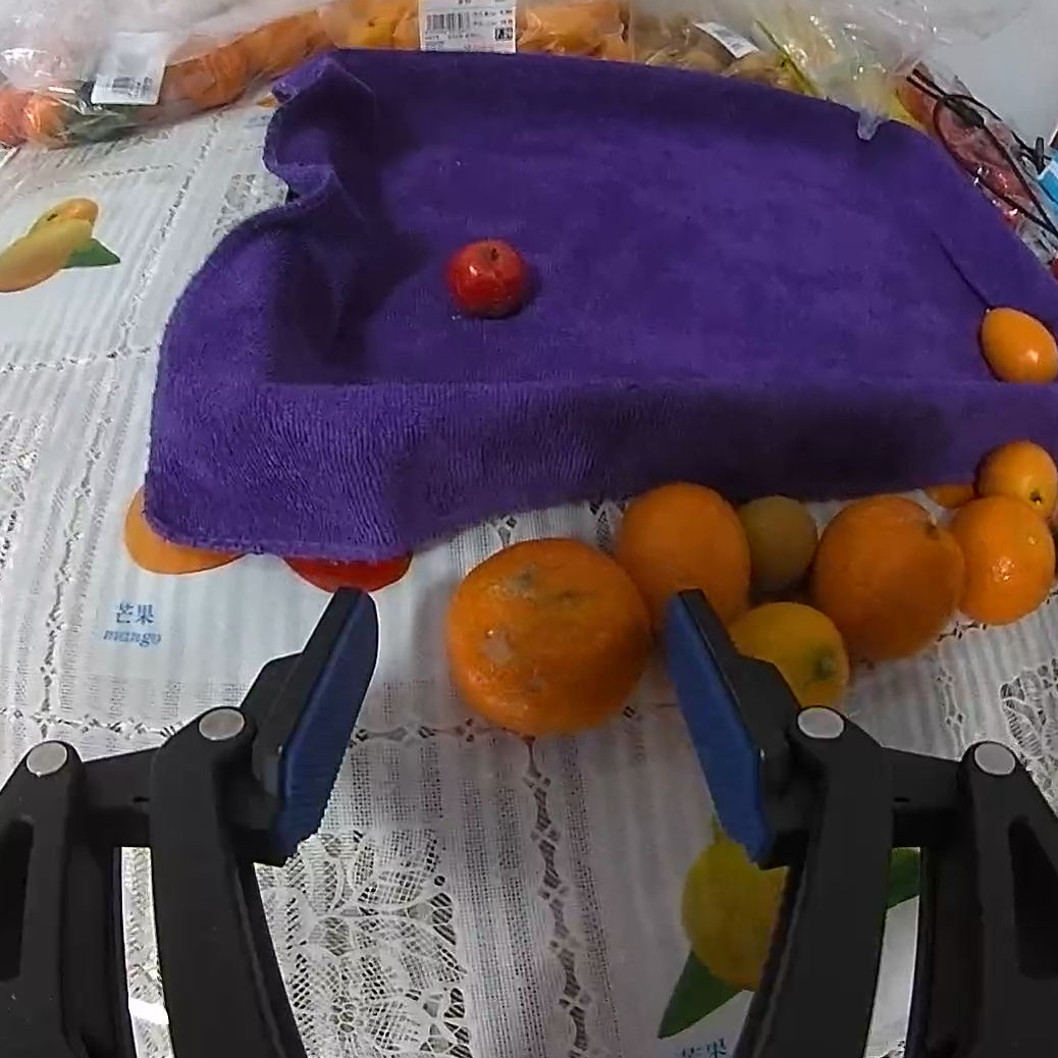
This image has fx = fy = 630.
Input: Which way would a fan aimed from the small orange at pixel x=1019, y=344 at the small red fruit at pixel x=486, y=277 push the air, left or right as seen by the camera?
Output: left
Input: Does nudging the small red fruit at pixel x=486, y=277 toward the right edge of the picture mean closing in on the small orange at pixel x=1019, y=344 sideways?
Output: yes
